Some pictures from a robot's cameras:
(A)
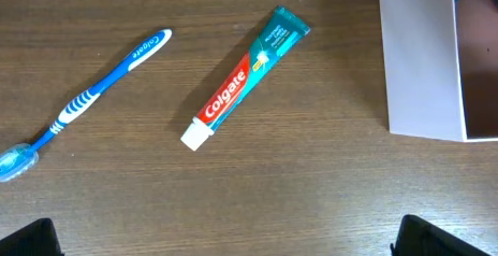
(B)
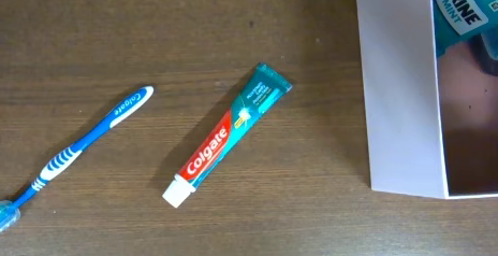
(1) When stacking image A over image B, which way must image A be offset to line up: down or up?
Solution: down
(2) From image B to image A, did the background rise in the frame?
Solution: yes
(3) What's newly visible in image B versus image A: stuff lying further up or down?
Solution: up
